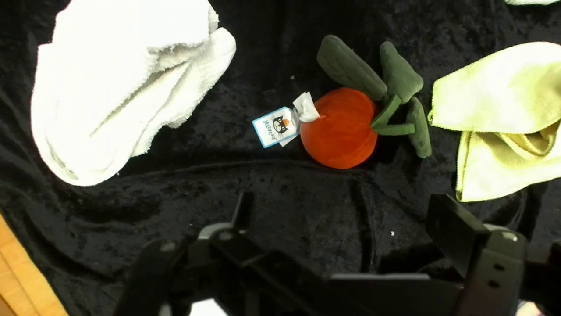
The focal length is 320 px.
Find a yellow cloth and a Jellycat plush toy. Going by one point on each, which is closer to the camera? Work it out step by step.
Yellow cloth: pixel (497, 98), depth ≈ 33.3 cm
Jellycat plush toy: pixel (357, 108), depth ≈ 29.0 cm
Comparison: 29.0 < 33.3
Closer: Jellycat plush toy
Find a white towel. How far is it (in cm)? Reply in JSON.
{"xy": [135, 59], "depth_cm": 27.0}
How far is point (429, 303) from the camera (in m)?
0.086
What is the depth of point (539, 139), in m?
0.317
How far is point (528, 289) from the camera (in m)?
0.114
